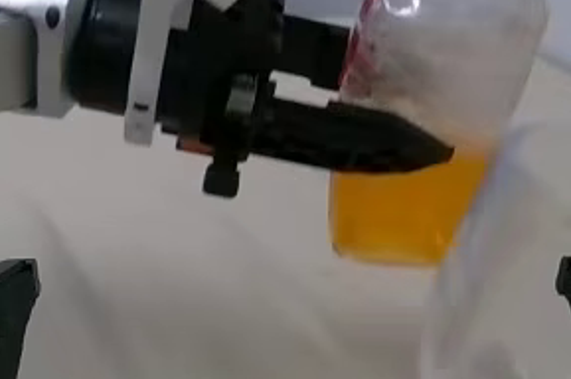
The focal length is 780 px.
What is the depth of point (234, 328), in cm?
37.6
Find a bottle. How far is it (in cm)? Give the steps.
Location: (453, 18)
Opposite edges: (351, 43), (516, 103)
Apparent size = √((516 - 351)² + (103 - 43)²) = 176 px
Actual size ≈ 6.2 cm
Depth = focal length · actual size / apparent size = 780 · 6.2 / 176 = 27.5 cm
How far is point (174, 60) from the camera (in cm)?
26.1
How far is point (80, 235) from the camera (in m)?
0.429
